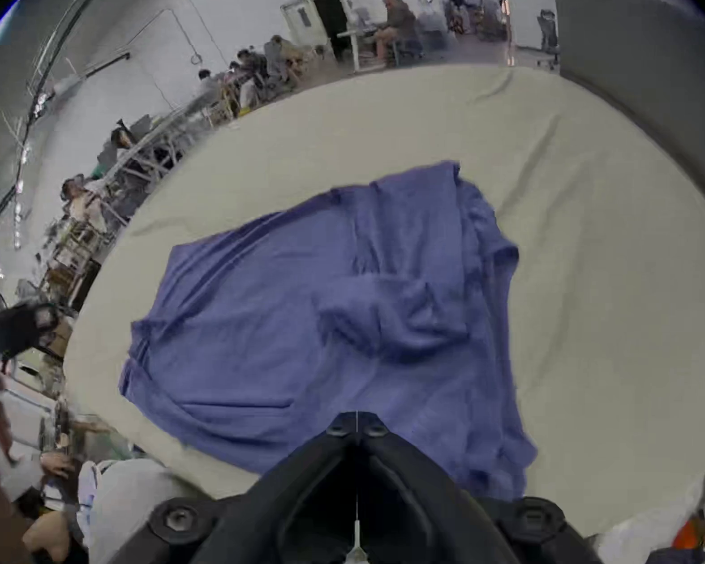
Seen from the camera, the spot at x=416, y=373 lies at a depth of twenty-one centimetres.
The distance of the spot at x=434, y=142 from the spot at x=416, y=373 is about thirty-nine centimetres.
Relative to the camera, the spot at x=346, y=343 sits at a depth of twenty-four centimetres.
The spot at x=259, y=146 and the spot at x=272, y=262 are fifty-two centimetres apart.
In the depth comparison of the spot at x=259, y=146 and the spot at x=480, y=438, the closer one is the spot at x=480, y=438.
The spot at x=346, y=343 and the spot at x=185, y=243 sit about forty-three centimetres from each other.
